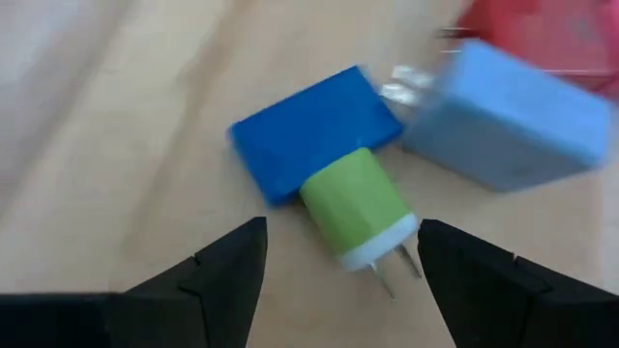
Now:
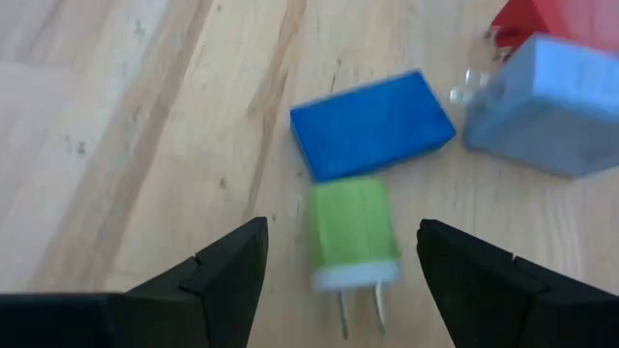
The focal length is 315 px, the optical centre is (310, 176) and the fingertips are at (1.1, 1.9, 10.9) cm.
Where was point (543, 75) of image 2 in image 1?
[465, 82]
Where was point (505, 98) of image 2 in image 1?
[433, 101]
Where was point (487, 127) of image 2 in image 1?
[418, 129]
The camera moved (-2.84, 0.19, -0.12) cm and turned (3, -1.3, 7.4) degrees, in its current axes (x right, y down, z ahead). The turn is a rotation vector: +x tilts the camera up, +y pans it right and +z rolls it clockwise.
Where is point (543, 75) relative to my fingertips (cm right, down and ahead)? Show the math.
In image 1: (465, 82)
Lens distortion: small
With the camera's turn undone = (465, 82) rotated by (-3, 1.3, -7.4) degrees = (459, 79)
Parallax in x = 459 - 543 = -84 px
Pixels from centre = 459 - 310 = 149 px
Depth = (focal length * move right - pixels from centre * move ahead) / parallax = (315 * (-2.84) - 149 * (-0.12)) / (-84) = (-894.6 - (-17.88)) / (-84) = -876.72 / (-84) = 10.4 cm
Right of the camera = (x - centre x) * depth / focal length = (543 - 310) * 10.4 / 315 = 7.7 cm
Down from the camera = (y - centre y) * depth / focal length = (75 - 176) * 10.4 / 315 = -3.3 cm
Offset = (right, down, depth) - fingertips = (7.7, -3.3, 10.4) - (1.1, 1.9, 10.9) = (6.6, -5.2, -0.5) cm
Is that point where the fingertips would close? no
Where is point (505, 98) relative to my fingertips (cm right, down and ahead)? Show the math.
In image 1: (433, 101)
Lens distortion: small
With the camera's turn undone = (433, 101) rotated by (-3, 1.3, -7.4) degrees = (430, 102)
Parallax in x = 430 - 505 = -75 px
Pixels from centre = 430 - 310 = 120 px
Depth = (focal length * move right - pixels from centre * move ahead) / parallax = (315 * (-2.84) - 120 * (-0.12)) / (-75) = (-894.6 - (-14.4)) / (-75) = -880.2 / (-75) = 11.7 cm
Right of the camera = (x - centre x) * depth / focal length = (505 - 310) * 11.7 / 315 = 7.2 cm
Down from the camera = (y - centre y) * depth / focal length = (98 - 176) * 11.7 / 315 = -2.9 cm
Offset = (right, down, depth) - fingertips = (7.2, -2.9, 11.7) - (1.1, 1.9, 10.9) = (6.1, -4.8, 0.8) cm
Is that point where the fingertips would close? no
